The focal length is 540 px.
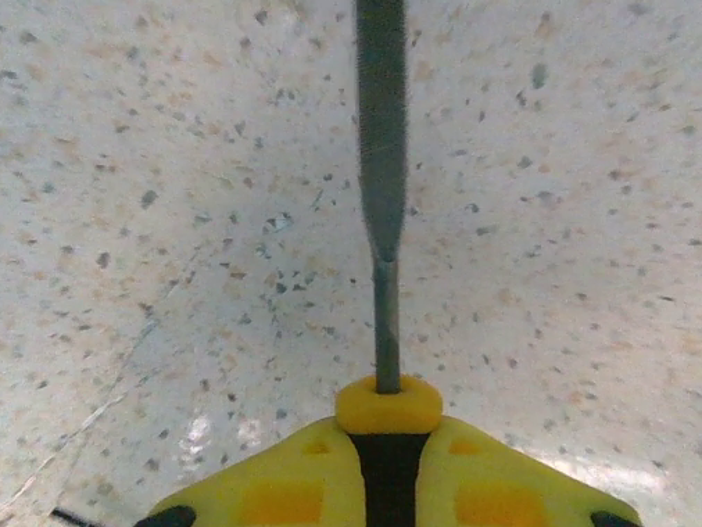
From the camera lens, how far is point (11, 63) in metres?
0.126

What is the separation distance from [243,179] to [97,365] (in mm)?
59

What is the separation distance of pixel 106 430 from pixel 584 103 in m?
0.141

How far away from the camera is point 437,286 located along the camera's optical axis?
0.129 m

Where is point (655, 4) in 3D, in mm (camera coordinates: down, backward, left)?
(-59, -116, -69)

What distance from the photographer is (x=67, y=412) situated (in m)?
0.139

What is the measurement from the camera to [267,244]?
130 mm

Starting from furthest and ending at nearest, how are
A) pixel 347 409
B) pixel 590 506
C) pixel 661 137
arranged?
pixel 661 137
pixel 347 409
pixel 590 506

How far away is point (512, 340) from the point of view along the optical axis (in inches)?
5.15

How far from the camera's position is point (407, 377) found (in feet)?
0.289

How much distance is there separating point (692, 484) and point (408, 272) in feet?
0.306

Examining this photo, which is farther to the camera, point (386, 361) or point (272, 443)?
point (272, 443)

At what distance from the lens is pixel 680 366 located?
0.130 meters

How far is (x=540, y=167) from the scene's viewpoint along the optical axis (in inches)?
4.86

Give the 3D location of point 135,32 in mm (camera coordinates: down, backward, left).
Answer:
(-52, -123, 49)

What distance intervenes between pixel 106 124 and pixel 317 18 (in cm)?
5.4

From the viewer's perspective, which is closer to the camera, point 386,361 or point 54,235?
point 386,361

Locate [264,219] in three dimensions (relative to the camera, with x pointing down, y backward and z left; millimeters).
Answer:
(-10, -129, 20)

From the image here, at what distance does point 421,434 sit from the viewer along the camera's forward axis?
0.273 ft

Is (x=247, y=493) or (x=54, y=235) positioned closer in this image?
(x=247, y=493)

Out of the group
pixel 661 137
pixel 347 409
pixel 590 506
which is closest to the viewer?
pixel 590 506

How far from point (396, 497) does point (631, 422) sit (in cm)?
8.5

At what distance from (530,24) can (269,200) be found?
2.83 inches
